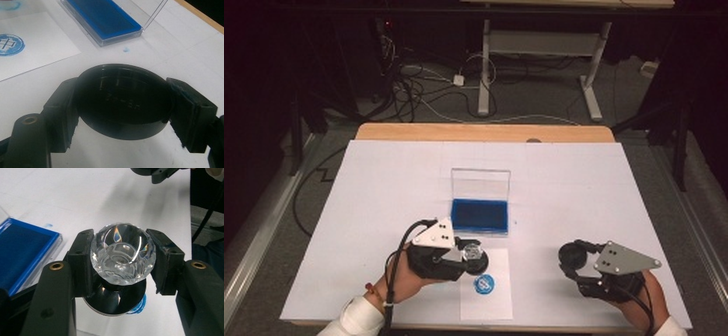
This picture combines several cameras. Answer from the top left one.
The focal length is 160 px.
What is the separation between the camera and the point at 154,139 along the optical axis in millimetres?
175

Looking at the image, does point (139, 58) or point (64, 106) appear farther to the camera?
point (139, 58)

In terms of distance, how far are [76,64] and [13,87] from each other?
0.259 ft

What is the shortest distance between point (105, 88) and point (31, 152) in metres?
0.053

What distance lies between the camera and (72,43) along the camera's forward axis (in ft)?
0.775

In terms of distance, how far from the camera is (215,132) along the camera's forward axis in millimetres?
63

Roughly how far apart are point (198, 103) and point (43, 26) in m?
0.243

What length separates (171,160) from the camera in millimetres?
165

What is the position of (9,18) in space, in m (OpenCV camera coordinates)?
(-0.151, -0.096, 0.235)

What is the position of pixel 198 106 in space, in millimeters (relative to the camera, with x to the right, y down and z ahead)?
(34, 9, 64)

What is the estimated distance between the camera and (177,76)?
250 millimetres

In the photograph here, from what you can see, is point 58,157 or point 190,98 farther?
point 58,157

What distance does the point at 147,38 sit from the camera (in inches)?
11.49

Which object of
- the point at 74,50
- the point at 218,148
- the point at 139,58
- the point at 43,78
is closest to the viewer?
the point at 218,148

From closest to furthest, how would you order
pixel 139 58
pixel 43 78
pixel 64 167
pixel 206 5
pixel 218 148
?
pixel 218 148
pixel 64 167
pixel 43 78
pixel 139 58
pixel 206 5

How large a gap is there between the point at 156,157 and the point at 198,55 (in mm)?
216

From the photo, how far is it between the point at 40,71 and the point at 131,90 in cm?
14.0

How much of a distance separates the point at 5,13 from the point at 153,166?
285 millimetres

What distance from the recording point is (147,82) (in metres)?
0.096

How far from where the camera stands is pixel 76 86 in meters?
0.082

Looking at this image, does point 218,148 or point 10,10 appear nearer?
point 218,148

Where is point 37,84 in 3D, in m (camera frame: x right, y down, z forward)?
(-0.083, 0.000, 0.181)

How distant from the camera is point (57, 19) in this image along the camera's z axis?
261mm
